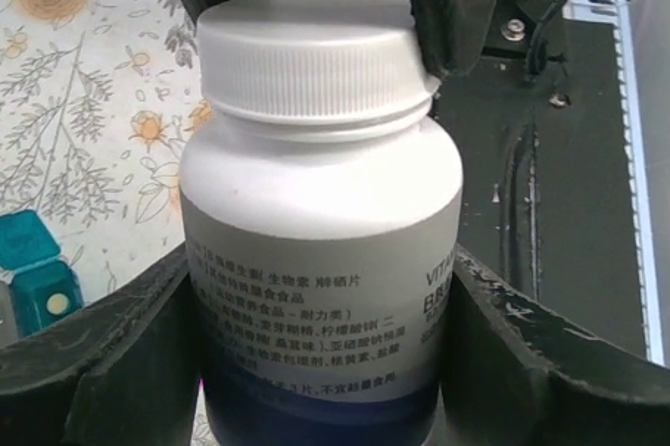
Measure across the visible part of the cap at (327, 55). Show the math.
Actual size ≈ 3.2 cm
Edge pixels: (202, 66), (417, 48)
Size in pixels = √((417 − 202)² + (66 − 48)²) = 216 px
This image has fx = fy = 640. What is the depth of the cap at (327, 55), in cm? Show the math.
Distance from the camera = focal length × actual size / size in pixels = 640 × 3.2 / 216 = 9.5 cm
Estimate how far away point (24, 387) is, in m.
0.061
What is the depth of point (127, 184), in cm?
35.3
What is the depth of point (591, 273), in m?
0.350
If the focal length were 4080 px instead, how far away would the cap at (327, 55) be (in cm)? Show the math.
Distance from the camera = focal length × actual size / size in pixels = 4080 × 3.2 / 216 = 60.4 cm
